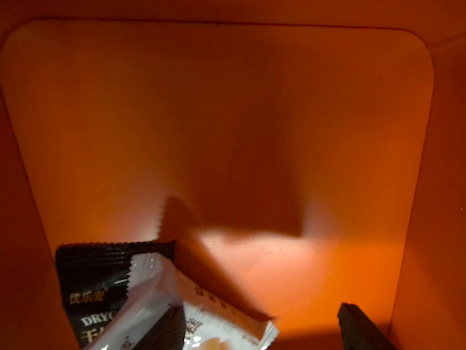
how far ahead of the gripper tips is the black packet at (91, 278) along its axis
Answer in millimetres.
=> Roughly 13 millimetres.
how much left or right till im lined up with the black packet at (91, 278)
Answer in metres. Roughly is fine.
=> 0.08 metres to the left, more or less.
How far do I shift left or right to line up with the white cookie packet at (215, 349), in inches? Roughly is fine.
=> Probably 1 inch to the left.
